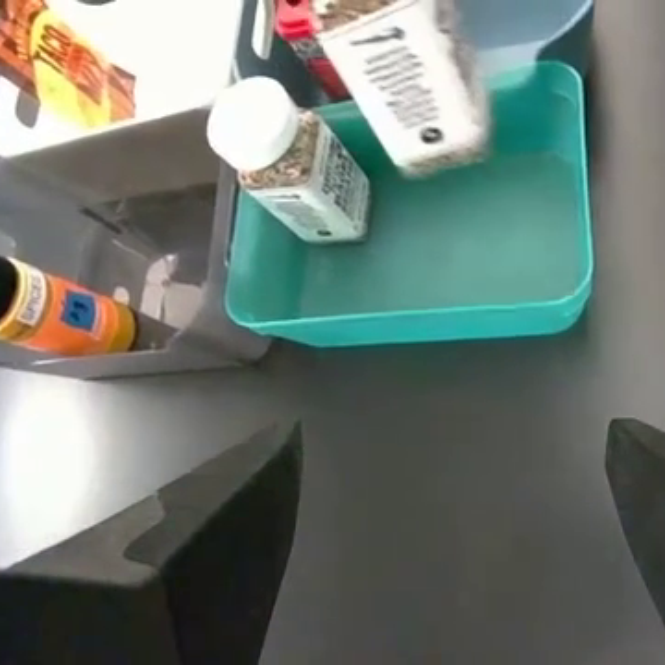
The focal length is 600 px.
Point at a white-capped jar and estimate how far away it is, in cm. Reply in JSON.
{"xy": [300, 174], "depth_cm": 30.1}
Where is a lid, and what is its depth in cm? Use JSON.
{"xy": [255, 111], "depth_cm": 28.7}
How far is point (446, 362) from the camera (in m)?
0.34
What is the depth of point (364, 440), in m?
0.34
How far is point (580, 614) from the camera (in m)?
0.28
